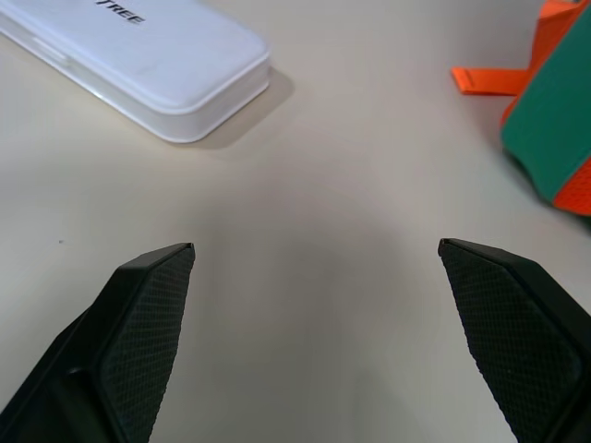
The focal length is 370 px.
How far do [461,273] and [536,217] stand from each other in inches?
4.89

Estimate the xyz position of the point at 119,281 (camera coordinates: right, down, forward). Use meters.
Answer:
(-0.032, 0.011, 0.069)

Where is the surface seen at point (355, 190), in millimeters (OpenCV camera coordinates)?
(31, -15, 175)

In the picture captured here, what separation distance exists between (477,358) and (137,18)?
0.210m

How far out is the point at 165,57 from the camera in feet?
0.574

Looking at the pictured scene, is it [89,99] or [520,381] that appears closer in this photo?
[520,381]

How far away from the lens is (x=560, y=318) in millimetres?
61

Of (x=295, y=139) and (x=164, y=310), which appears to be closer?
(x=164, y=310)

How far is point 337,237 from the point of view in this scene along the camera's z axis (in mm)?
155

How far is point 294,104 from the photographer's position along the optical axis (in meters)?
0.201

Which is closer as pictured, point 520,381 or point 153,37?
point 520,381

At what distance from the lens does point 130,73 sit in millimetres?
167

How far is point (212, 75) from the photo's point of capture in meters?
0.175

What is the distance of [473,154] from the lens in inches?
7.93

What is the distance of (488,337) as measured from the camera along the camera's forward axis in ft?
0.260

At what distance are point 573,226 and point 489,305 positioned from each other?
5.73 inches

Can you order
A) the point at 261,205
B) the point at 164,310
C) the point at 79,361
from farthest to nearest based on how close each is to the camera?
the point at 261,205
the point at 164,310
the point at 79,361

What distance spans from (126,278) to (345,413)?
0.079 meters

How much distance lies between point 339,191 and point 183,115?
7.9cm

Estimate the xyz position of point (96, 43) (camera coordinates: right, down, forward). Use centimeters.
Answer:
(-9.3, -8.6, 17.3)

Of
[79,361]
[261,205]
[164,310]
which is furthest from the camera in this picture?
[261,205]

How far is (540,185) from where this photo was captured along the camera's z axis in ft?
0.592

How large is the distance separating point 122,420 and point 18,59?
20.8cm
